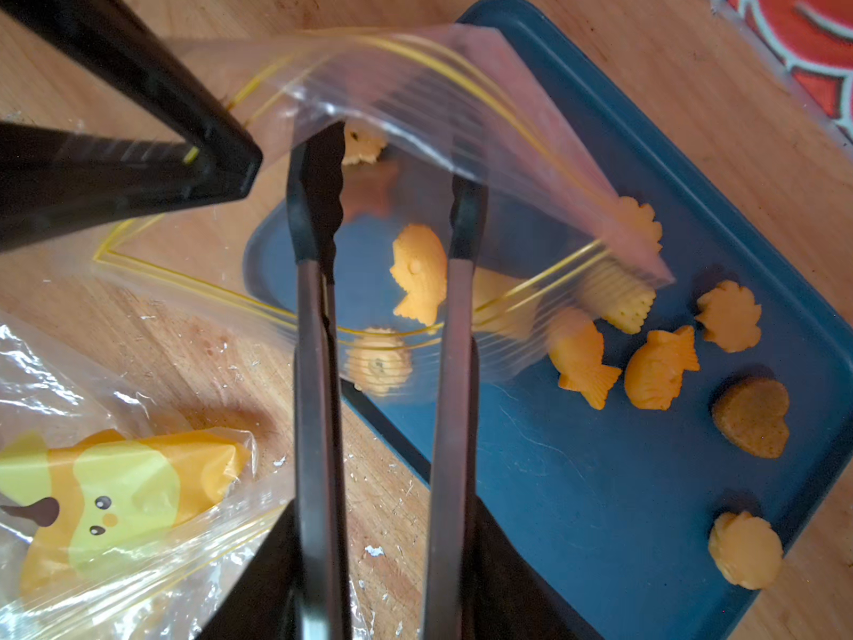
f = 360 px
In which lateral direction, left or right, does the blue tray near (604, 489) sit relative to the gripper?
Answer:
right
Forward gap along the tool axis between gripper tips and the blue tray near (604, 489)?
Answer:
10.2 centimeters
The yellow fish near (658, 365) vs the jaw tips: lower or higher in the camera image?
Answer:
higher
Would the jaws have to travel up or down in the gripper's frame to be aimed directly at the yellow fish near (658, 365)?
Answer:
down
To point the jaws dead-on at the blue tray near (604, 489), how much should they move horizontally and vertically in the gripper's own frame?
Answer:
right 14.4 centimeters, then down 11.7 centimeters
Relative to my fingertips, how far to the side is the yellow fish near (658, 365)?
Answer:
right 17.0 centimeters
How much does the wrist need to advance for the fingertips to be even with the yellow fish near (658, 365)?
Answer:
12.7 centimeters
